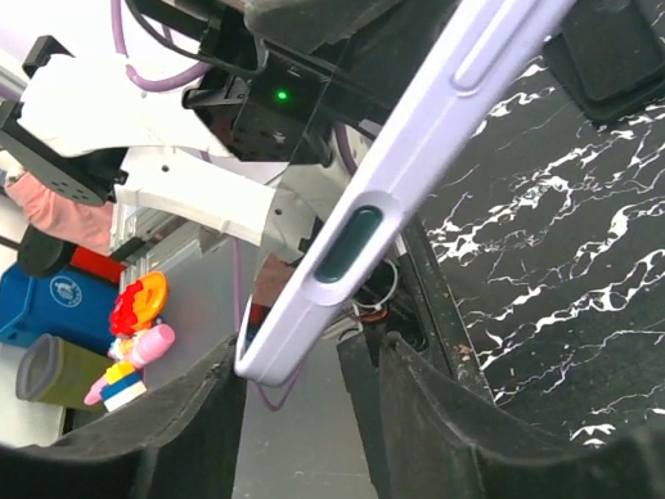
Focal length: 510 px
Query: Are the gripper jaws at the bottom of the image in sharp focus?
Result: No, they appear blurry.
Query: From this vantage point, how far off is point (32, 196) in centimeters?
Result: 125.8 cm
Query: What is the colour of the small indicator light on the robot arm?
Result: Green
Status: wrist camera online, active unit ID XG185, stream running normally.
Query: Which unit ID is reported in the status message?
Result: XG185
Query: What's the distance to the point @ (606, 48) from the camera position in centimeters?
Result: 56.2 cm
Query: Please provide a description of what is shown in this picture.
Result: A gripper with dark jaws is positioned around a long, pale object with an oval window, with a white and black robot arm, colourful toys and a black marble-patterned surface in view.
